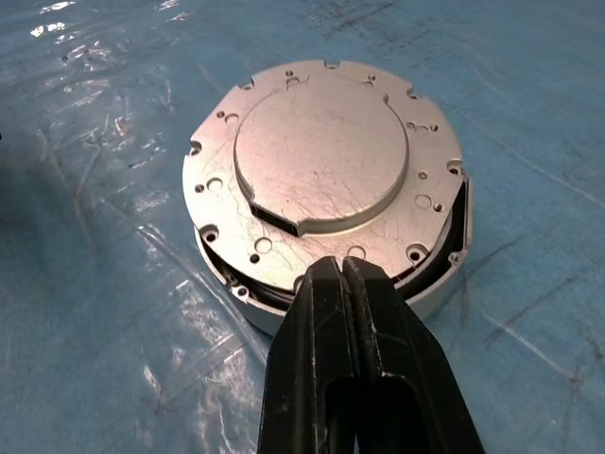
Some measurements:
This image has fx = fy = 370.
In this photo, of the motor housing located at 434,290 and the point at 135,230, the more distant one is the point at 135,230.
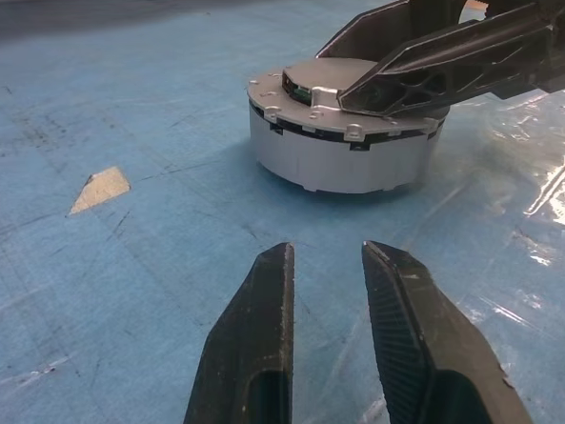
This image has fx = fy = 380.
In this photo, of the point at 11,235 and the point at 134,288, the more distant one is the point at 11,235.
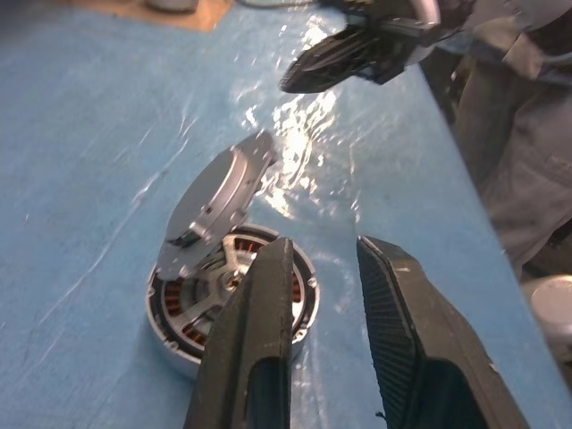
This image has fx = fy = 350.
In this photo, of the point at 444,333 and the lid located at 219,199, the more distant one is the lid located at 219,199.
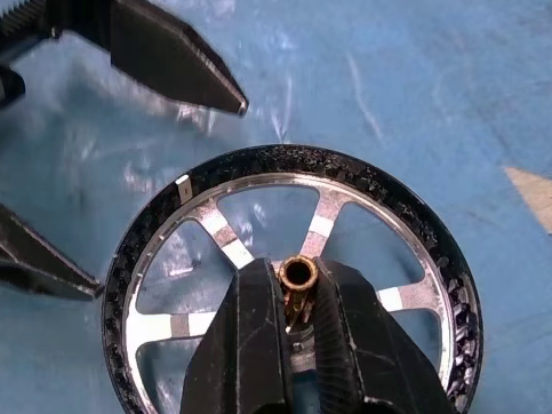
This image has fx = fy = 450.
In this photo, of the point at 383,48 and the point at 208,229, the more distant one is the point at 383,48.
